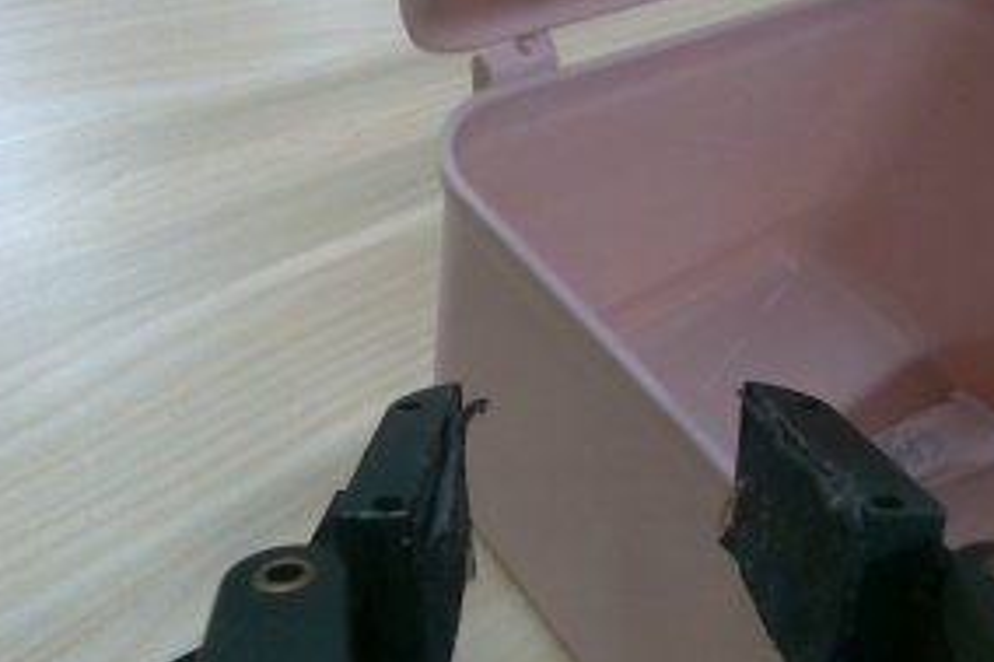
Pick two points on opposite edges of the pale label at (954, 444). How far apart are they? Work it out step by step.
Real span ≈ 2.8 cm
Edge pixels: (935, 406), (968, 472)
Span in the image = √((968 − 935)² + (472 − 406)²) = 74 px
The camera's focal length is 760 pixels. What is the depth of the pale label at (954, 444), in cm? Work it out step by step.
Depth = focal length × real span ÷ span in the image = 760 × 2.8 ÷ 74 = 28.8 cm
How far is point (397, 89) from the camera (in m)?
0.37
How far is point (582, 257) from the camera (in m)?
0.24
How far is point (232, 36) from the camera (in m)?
0.37
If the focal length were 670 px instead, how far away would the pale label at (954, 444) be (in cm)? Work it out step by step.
Depth = focal length × real span ÷ span in the image = 670 × 2.8 ÷ 74 = 25.4 cm
